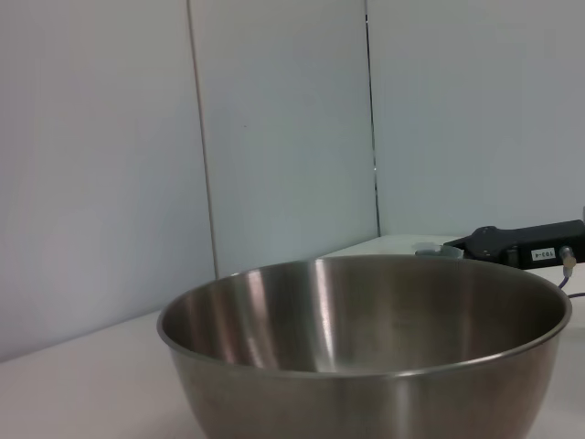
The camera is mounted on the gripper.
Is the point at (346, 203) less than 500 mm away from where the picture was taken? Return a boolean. False
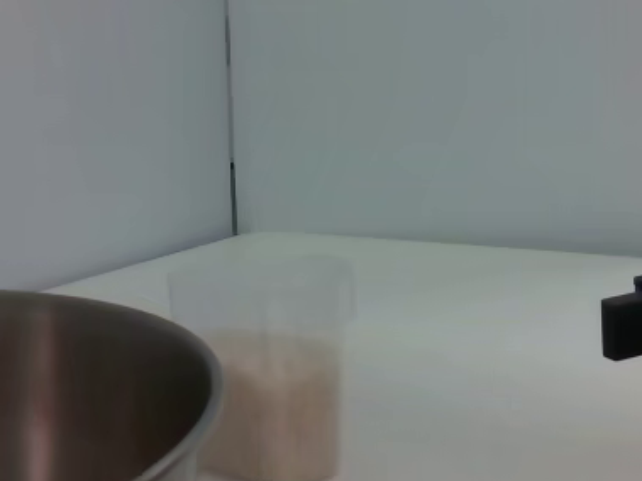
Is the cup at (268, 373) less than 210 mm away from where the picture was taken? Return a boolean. False
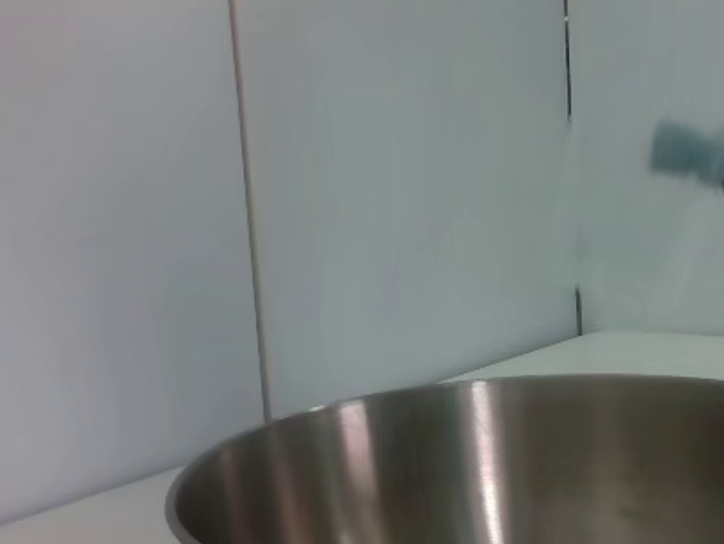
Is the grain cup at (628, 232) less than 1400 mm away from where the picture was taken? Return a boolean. True
